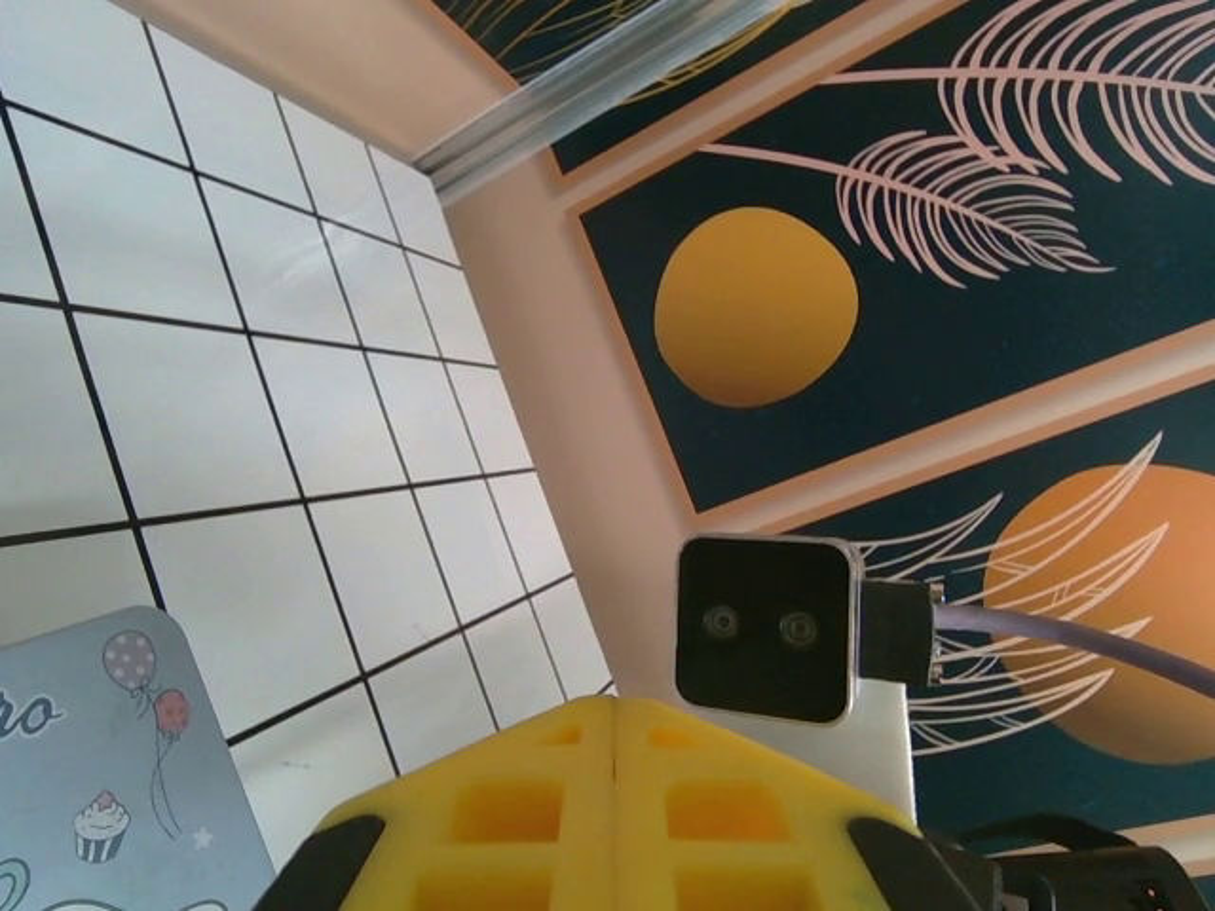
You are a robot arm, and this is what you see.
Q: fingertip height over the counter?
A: About 24.5 cm.
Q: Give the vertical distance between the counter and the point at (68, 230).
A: About 0.0 cm.
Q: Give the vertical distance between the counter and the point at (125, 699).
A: About 7.6 cm.
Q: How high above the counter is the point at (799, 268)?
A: About 27.4 cm.
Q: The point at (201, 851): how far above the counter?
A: About 7.5 cm.
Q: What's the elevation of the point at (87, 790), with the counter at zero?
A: About 7.6 cm.
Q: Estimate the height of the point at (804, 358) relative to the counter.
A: About 24.9 cm.
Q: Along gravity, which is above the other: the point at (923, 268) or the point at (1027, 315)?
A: The point at (1027, 315).
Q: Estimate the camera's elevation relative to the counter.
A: About 28.8 cm.
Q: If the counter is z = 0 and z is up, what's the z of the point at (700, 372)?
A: About 15.9 cm.
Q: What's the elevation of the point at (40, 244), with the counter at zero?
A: About 0.0 cm.
